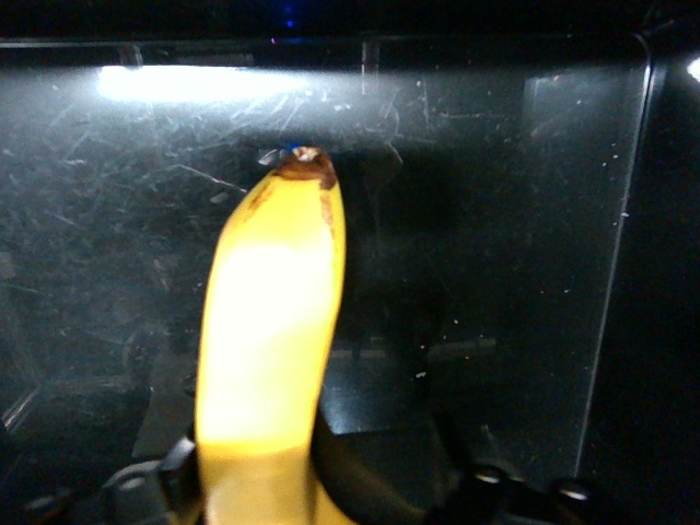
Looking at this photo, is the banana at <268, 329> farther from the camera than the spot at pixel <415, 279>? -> Nope
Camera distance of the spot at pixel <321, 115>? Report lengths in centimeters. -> 12.4
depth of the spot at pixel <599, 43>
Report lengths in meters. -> 0.122
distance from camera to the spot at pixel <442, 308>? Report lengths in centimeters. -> 14.9
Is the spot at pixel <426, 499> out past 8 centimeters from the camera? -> Yep
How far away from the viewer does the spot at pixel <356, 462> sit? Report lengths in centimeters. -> 16.1
